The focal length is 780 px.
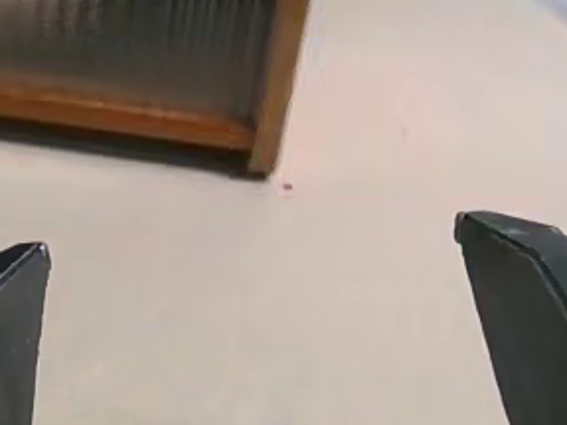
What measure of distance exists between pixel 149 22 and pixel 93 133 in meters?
0.046

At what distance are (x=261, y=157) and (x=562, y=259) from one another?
6.96 inches

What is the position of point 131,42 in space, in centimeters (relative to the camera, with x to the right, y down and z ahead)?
(-5.0, -5.6, 25.0)

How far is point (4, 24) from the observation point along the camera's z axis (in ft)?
0.801

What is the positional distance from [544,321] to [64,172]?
18.6cm

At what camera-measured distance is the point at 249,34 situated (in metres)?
0.250

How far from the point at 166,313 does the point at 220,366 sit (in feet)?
0.072

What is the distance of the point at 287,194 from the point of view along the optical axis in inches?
10.13

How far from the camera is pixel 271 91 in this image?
0.822ft

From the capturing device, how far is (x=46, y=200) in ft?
0.745

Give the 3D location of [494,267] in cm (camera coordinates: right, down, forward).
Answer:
(2.6, 0.7, 10.1)

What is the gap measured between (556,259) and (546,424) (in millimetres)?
17

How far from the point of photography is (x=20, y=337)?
0.305 feet

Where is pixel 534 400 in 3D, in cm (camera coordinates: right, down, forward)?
(2.6, 2.0, 8.9)

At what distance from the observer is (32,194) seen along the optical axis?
22.8 cm

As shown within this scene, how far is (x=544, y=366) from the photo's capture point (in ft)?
0.283

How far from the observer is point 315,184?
0.879 ft
